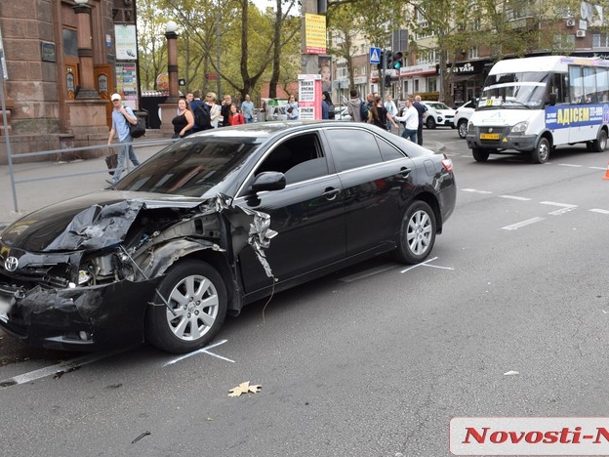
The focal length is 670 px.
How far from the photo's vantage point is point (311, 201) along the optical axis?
18.8 ft

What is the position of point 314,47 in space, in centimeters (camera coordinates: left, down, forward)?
(-24, -417, 1540)

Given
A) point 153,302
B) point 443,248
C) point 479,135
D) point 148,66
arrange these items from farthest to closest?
1. point 148,66
2. point 479,135
3. point 443,248
4. point 153,302

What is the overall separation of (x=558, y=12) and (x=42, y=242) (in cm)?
4489

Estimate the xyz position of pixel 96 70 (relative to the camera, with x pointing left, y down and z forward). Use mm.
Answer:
(6519, -4936, 21153)

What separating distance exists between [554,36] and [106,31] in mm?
33482

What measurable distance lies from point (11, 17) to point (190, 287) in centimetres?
1534

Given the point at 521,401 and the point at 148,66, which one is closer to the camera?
the point at 521,401

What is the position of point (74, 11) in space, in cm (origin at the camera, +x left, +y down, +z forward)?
(634, -600, 1868)

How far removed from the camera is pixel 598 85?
1914 cm

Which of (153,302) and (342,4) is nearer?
(153,302)

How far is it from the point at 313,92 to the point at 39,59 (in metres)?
7.64

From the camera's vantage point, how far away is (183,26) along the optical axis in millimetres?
50504

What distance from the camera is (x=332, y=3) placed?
24691mm

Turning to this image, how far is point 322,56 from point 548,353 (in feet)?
41.7

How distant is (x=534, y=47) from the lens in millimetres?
44259

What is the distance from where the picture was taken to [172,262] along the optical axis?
455cm

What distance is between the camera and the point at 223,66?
7390 centimetres

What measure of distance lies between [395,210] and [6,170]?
12538 mm

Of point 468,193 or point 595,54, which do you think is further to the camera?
point 595,54

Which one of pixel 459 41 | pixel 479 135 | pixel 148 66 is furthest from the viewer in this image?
pixel 148 66

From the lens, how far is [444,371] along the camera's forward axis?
4410 mm

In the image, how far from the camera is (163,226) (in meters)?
4.74
